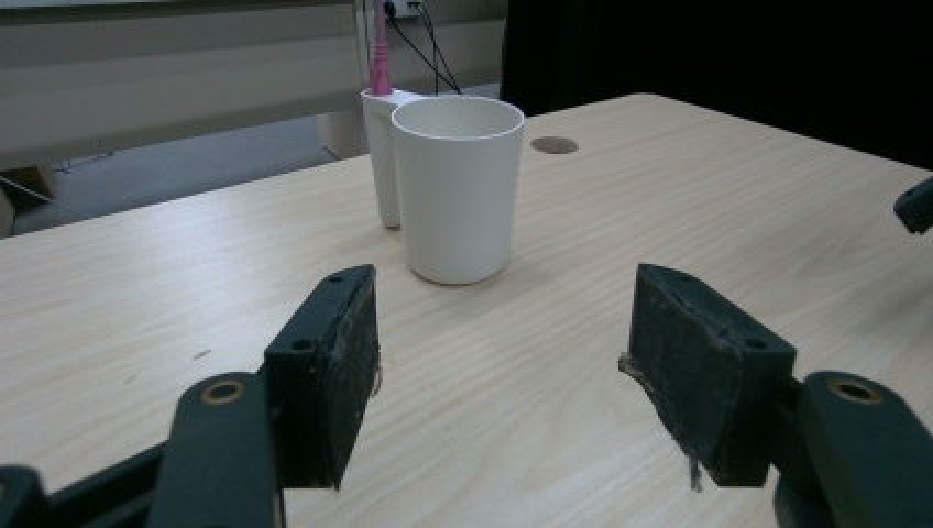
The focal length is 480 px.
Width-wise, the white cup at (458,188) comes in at 7cm.
